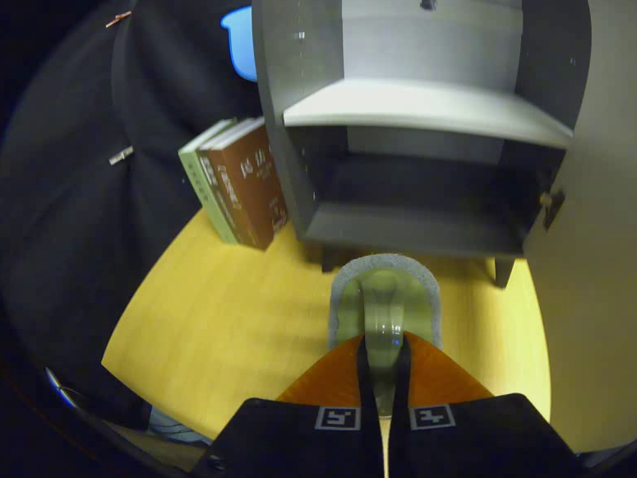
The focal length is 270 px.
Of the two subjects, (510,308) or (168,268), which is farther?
(168,268)

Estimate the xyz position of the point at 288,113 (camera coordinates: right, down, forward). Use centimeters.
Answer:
(-3.9, -14.8, 25.7)

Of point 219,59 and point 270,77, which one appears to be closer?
point 270,77

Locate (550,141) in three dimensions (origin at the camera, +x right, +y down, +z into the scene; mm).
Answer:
(218, -111, 172)

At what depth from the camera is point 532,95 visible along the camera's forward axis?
260mm

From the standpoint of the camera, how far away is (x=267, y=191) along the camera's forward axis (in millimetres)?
526

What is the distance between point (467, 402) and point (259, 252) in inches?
19.94

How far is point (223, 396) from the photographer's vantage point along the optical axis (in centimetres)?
32.9

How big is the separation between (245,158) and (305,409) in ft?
1.461

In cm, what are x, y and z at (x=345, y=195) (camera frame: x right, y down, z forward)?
(4.3, -8.2, 43.8)

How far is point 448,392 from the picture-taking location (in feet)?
0.262

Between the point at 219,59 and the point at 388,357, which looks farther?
the point at 219,59

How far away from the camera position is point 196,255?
0.574m

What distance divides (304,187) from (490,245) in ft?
0.880

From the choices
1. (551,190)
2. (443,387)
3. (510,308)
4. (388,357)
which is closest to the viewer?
(443,387)

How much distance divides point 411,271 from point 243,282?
15.30 inches

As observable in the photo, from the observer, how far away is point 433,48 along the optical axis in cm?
33.9

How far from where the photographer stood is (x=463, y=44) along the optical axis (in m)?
0.310

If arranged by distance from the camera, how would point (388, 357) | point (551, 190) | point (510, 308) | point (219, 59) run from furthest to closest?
point (219, 59) > point (510, 308) > point (551, 190) > point (388, 357)

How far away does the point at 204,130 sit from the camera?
2.334 feet

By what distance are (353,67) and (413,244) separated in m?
0.391

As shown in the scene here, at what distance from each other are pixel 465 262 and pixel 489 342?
17.9 centimetres

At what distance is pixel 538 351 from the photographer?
0.267 metres
